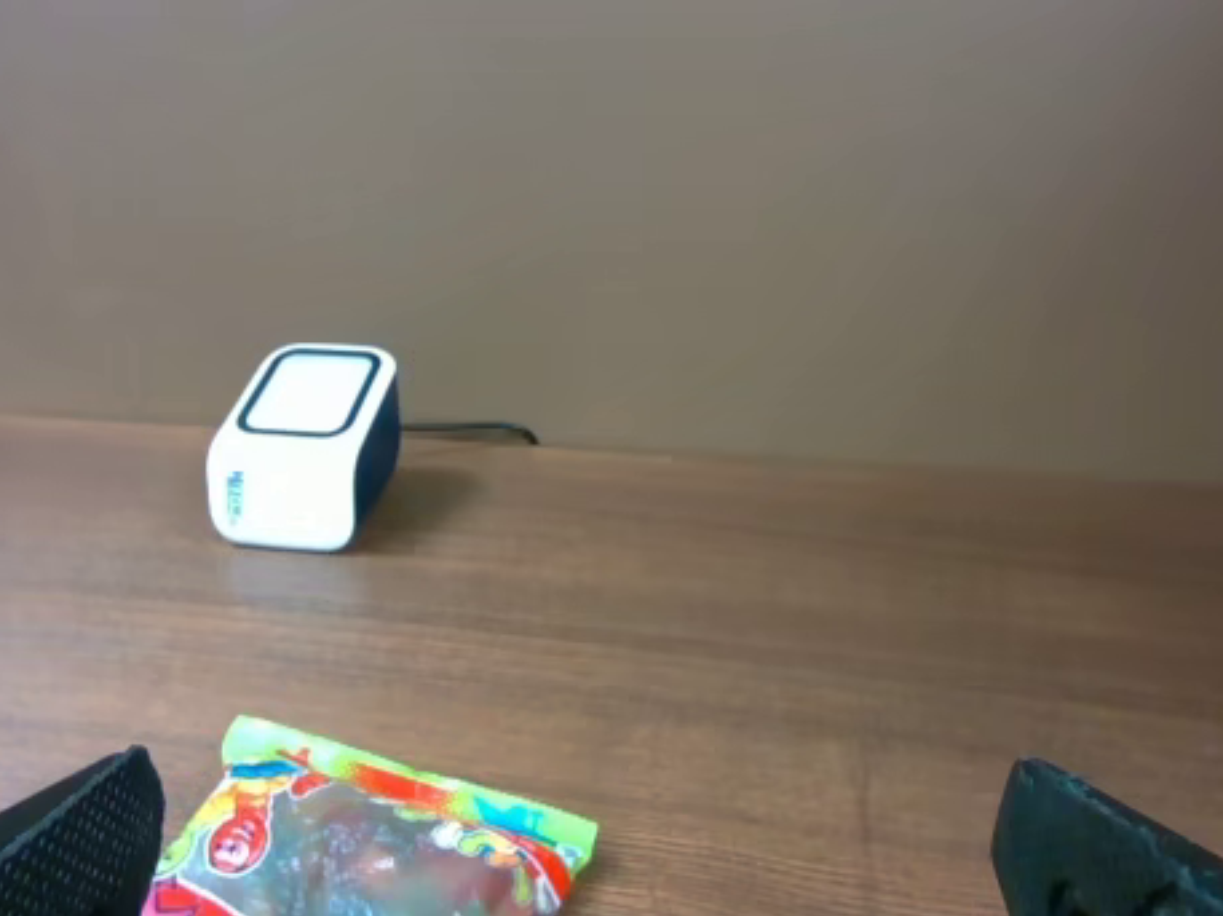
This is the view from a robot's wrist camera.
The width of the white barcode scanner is 107mm.
